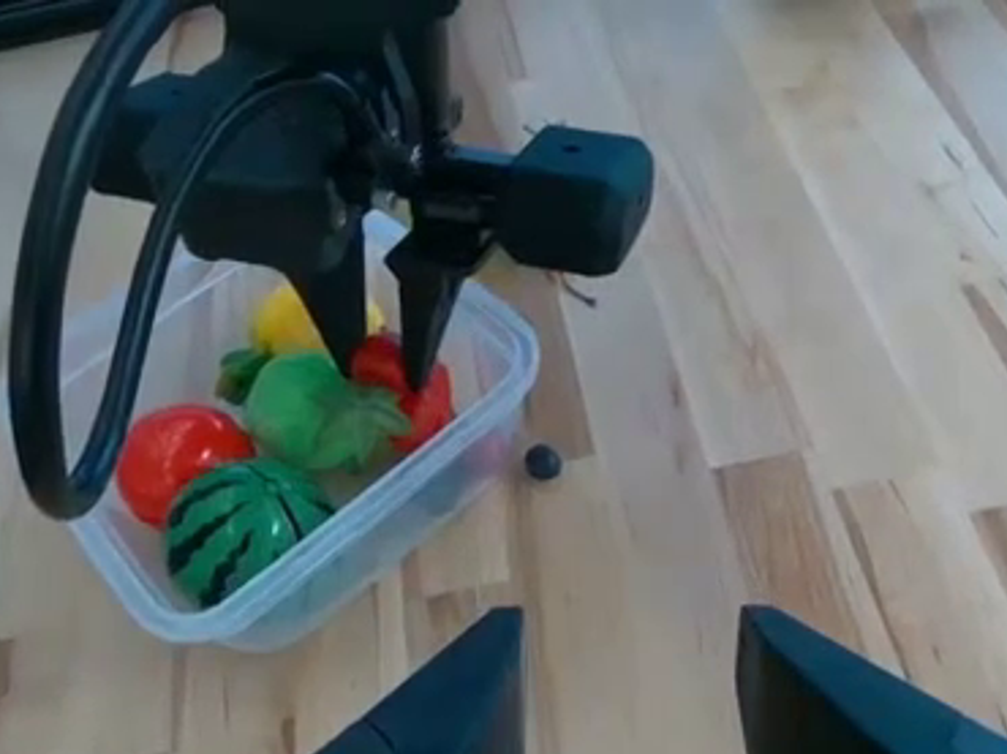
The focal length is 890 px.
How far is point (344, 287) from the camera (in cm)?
34.1
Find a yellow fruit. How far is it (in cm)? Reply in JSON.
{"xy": [284, 330], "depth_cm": 39.1}
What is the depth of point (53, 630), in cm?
37.0
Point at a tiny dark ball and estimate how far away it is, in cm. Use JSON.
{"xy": [545, 464], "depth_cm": 37.9}
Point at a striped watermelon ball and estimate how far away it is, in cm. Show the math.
Pixel: (254, 504)
Opposite edges: (170, 568), (299, 472)
Apparent size = √((299 − 170)² + (568 − 472)²) = 161 px
Physical size ≈ 5.8 cm
Distance = focal length × physical size ÷ apparent size = 890 × 5.8 ÷ 161 = 32.1 cm
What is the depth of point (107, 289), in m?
0.487
